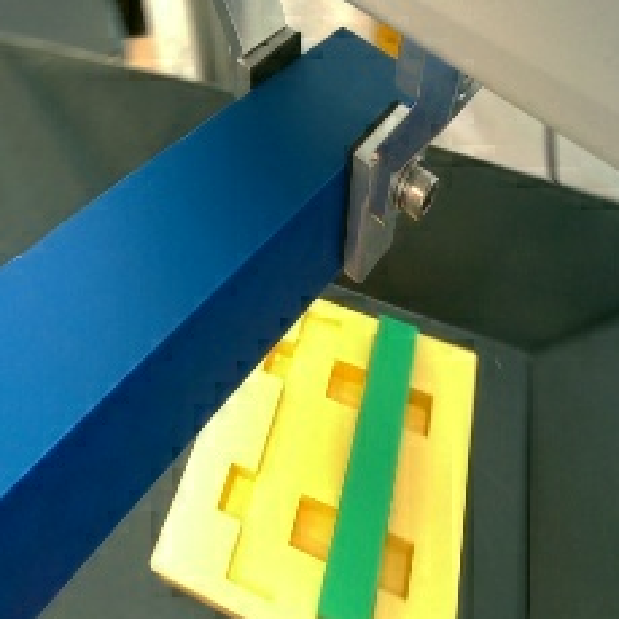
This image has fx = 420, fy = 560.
From where this photo was taken, how far away is the surface at column 488, row 216, in mm? Return JSON. Answer: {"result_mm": 422}
From where this photo was taken, how far away is the surface at column 257, row 117, in mm? Return JSON. Answer: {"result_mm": 134}
From where this photo was taken, how far away is the surface at column 356, row 496, in mm? Return JSON. Answer: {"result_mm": 326}
From where this photo was taken, how far away is the surface at column 345, row 300, in mm? Return JSON. Answer: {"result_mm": 506}
From where this photo was taken, how far away is the surface at column 378, row 82, in mm? Return JSON. Answer: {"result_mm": 146}
From where this photo was taken, how far away is the surface at column 410, row 119, in mm? Return JSON. Answer: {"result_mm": 122}
The surface at column 310, row 415 closer than 500 mm to the lens? Return JSON. Answer: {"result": true}
